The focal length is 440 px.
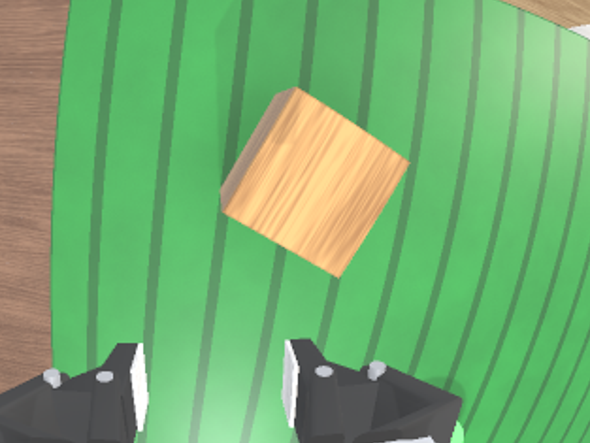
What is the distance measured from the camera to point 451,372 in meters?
0.288

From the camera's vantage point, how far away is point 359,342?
10.51 inches

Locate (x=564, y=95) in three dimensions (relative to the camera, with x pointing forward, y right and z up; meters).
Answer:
(0.257, 0.188, 0.082)

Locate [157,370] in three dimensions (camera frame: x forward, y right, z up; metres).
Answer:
(0.248, -0.081, -0.091)

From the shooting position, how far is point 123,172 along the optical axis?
0.218 meters

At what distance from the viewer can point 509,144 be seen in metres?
0.256

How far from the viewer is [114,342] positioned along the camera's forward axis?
0.239 m

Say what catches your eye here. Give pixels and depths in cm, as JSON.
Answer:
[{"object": "block", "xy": [311, 180], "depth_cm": 17.8}]

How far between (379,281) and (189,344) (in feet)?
0.387

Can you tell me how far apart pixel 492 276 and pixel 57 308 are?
27.5cm

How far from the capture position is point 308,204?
18.0cm

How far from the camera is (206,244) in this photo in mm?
235

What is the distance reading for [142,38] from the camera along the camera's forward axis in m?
0.204
